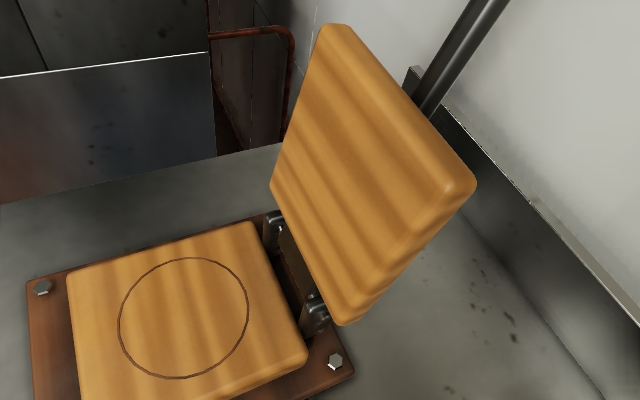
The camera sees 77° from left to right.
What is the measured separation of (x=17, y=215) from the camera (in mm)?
370

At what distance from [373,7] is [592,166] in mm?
384

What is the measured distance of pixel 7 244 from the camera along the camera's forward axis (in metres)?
0.352

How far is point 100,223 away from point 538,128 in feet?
1.431

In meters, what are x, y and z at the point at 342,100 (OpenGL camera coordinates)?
(0.012, 0.054, -0.221)

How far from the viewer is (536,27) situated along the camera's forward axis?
1.250 ft

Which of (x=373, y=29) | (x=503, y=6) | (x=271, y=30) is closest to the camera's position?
(x=503, y=6)

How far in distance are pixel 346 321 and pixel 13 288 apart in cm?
27.7

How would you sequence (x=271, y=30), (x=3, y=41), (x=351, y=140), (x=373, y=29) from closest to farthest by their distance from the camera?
1. (x=351, y=140)
2. (x=3, y=41)
3. (x=373, y=29)
4. (x=271, y=30)

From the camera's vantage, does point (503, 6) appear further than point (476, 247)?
No

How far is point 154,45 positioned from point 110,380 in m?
0.325

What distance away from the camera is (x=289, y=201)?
0.976ft

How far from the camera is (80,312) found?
0.289 meters

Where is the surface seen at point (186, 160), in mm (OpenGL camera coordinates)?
(-190, 56, -575)

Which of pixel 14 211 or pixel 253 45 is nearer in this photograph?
pixel 14 211

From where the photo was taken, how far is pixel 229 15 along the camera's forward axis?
1.286 metres

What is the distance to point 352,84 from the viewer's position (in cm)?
21.1

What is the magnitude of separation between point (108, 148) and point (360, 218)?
40.5 cm

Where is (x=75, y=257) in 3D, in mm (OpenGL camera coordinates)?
(-214, -50, -354)

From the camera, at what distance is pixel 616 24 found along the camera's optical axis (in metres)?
0.321

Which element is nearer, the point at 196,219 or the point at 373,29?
the point at 196,219

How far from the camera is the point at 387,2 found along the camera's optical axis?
567 millimetres

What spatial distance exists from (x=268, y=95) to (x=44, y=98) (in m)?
0.764
